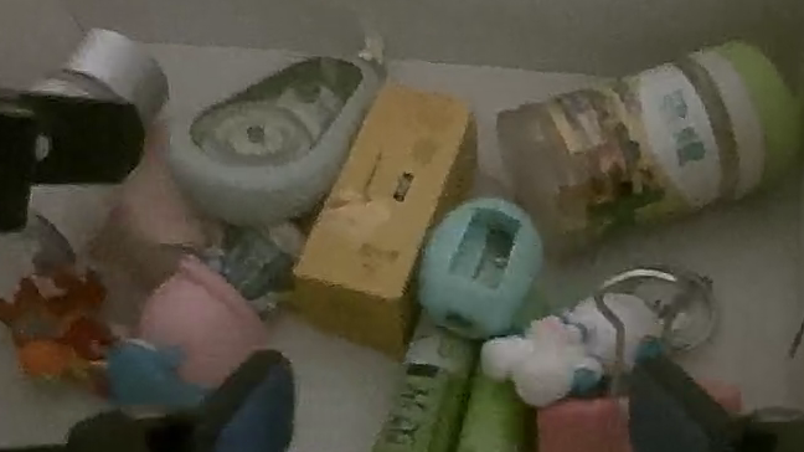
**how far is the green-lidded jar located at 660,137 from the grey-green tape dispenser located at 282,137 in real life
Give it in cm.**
~10.6 cm.

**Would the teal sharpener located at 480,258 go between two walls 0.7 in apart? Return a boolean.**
False

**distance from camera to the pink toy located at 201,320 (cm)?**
~23.5 cm.

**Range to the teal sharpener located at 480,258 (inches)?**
~9.4 in.

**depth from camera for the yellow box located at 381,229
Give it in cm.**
~24.6 cm.

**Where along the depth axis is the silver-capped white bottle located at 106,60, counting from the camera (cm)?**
~25.7 cm.

